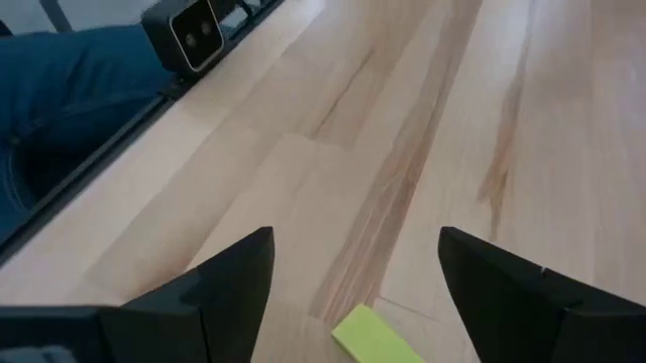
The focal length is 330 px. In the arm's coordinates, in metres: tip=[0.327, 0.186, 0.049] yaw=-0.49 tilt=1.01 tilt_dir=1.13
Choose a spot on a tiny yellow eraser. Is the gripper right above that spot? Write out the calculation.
Tiny yellow eraser: pixel (364, 334)
Spot straight below the gripper: (354, 297)
Error right in the image ≈ 0.004 m
Error up in the image ≈ -0.017 m
Image right, in the arm's axes = (cos(yaw), sin(yaw)) = (cos(-0.49), sin(-0.49)) = (0.882, -0.471)
Image up, in the arm's axes = (-sin(yaw), cos(yaw)) = (0.471, 0.882)
Move = error right · image right + error up · image up = 0.004 · (0.882, -0.471) + (-0.017) · (0.471, 0.882) = (-0.004, -0.017) m
New position = tip + move = (0.327, 0.186) + (-0.004, -0.017) = (0.323, 0.169) m
Length of the move = √((-0.004)² + (-0.017)²) = 0.017 m
Lined up (within 0.02 m)? 0.017 < 0.02, so yes
